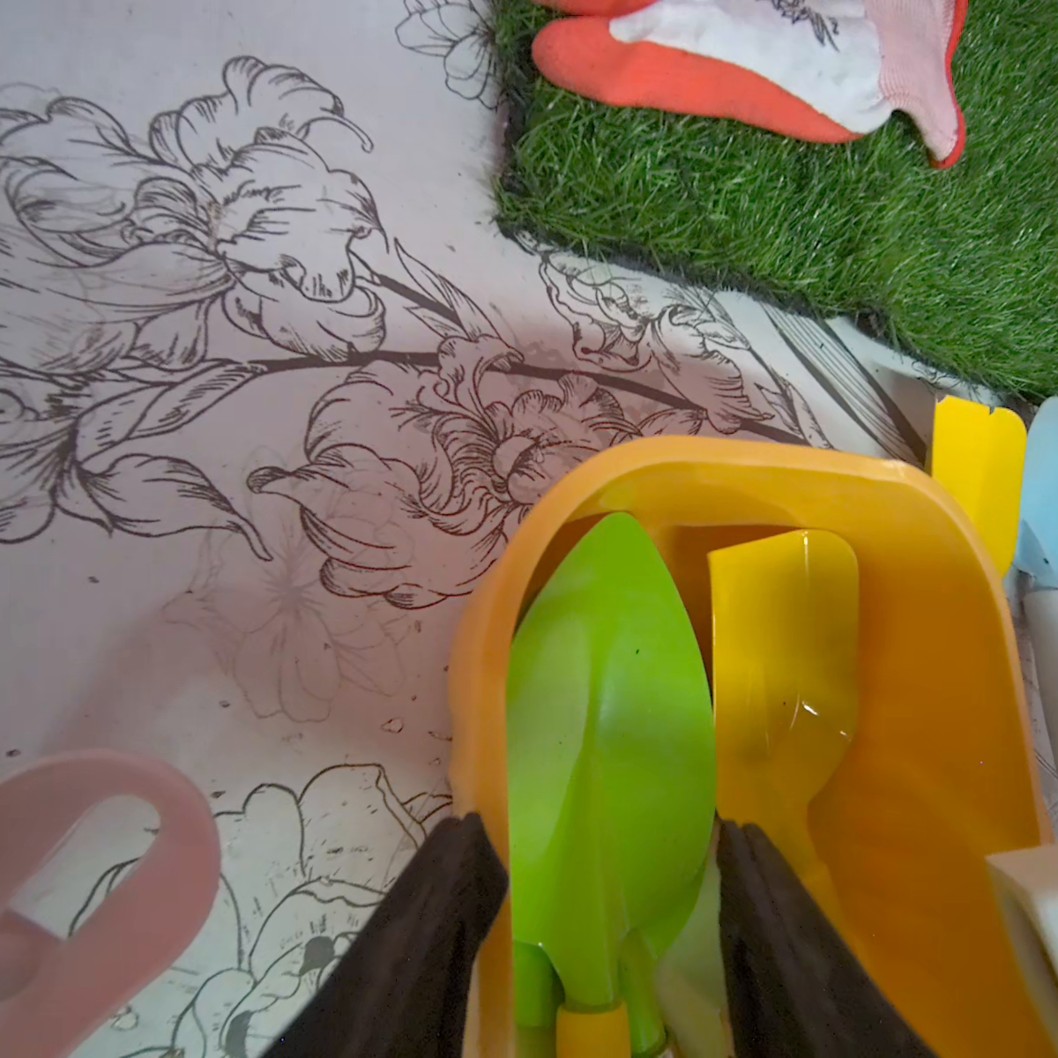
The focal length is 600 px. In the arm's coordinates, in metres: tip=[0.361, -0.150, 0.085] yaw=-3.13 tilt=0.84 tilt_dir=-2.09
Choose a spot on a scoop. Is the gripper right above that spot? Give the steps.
Scoop: at (610, 711)
Where the gripper would land: (547, 822)
Error right in the image ≈ 0.012 m
Error up in the image ≈ 0.019 m
Image right, in the arm's axes = (cos(yaw), sin(yaw)) = (cos(-3.13), sin(-3.13)) = (-1.000, -0.012)
Image up, in the arm's axes = (-sin(yaw), cos(yaw)) = (0.012, -1.000)
Move = error right · image right + error up · image up = 0.012 · (-1.000, -0.012) + 0.019 · (0.012, -1.000) = (-0.012, -0.019) m
Goal = tip + move = (0.361, -0.150) + (-0.012, -0.019) = (0.349, -0.169) m
Length of the move = √((-0.012)² + (-0.019)²) = 0.022 m
Lined up (within 0.02 m)? 0.022 ≥ 0.02, so no
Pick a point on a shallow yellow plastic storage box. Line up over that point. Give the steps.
Shallow yellow plastic storage box: at (927, 799)
Where the gripper would land: (547, 822)
Error right in the image ≈ 0.123 m
Error up in the image ≈ -0.009 m (measured in the arm's xy plane; from this camera angle, the point appears above the landing spot)
Image right, in the arm's axes = (cos(yaw), sin(yaw)) = (cos(-3.13), sin(-3.13)) = (-1.000, -0.012)
Image up, in the arm's axes = (-sin(yaw), cos(yaw)) = (0.012, -1.000)
Move = error right · image right + error up · image up = 0.123 · (-1.000, -0.012) + (-0.009) · (0.012, -1.000) = (-0.123, 0.008) m
Goal = tip + move = (0.361, -0.150) + (-0.123, 0.008) = (0.238, -0.142) m
Length of the move = √((-0.123)² + 0.008²) = 0.123 m
Lined up before the move (within 0.02 m)? 0.123 ≥ 0.02, so no
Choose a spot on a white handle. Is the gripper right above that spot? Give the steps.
White handle: at (1057, 633)
Where the gripper would land: (547, 822)
Error right in the image ≈ 0.277 m
Error up in the image ≈ 0.040 m
Image right, in the arm's axes = (cos(yaw), sin(yaw)) = (cos(-3.13), sin(-3.13)) = (-1.000, -0.012)
Image up, in the arm's axes = (-sin(yaw), cos(yaw)) = (0.012, -1.000)
Move = error right · image right + error up · image up = 0.277 · (-1.000, -0.012) + 0.040 · (0.012, -1.000) = (-0.277, -0.043) m
Goal = tip + move = (0.361, -0.150) + (-0.277, -0.043) = (0.084, -0.193) m
Length of the move = √((-0.277)² + (-0.043)²) = 0.280 m
Lined up (within 0.02 m)? 0.280 ≥ 0.02, so no
